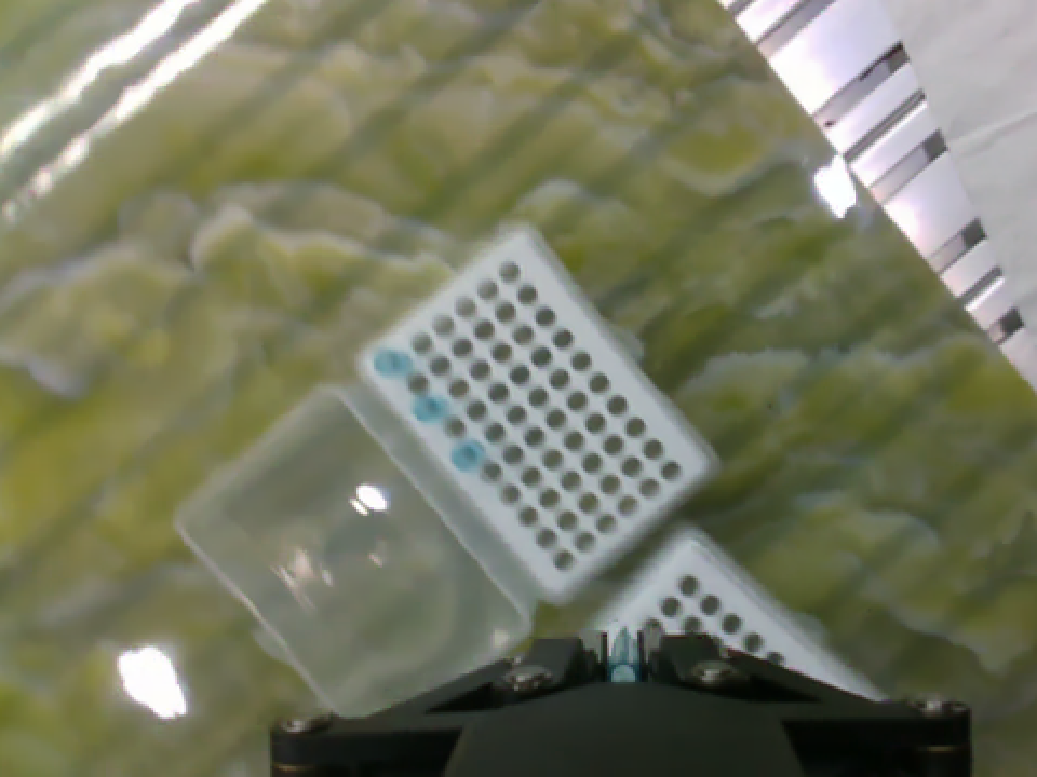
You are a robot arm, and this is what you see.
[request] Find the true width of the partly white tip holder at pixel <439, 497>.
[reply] 118 mm
